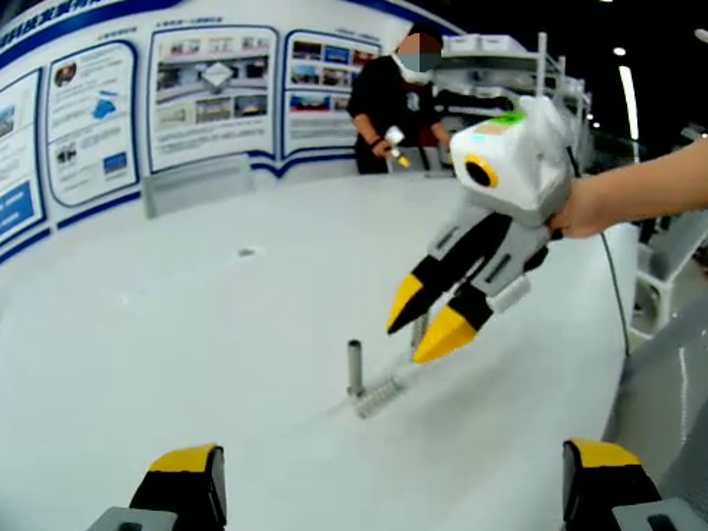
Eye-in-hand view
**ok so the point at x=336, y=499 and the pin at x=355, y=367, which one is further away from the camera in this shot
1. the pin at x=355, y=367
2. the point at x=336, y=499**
1

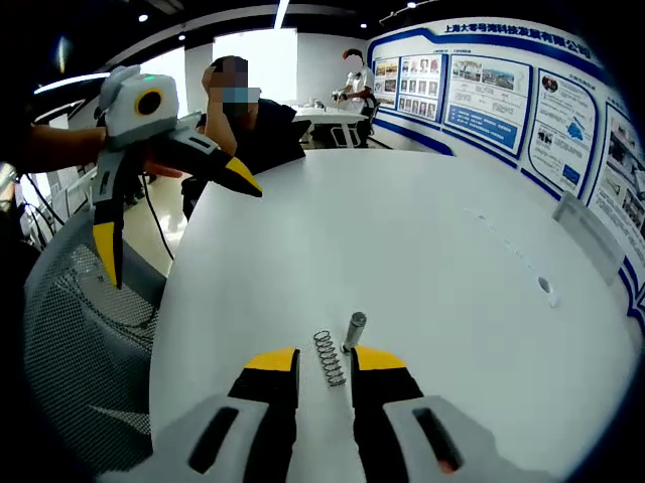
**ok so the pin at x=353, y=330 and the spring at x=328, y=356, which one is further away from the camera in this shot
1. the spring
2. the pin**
1

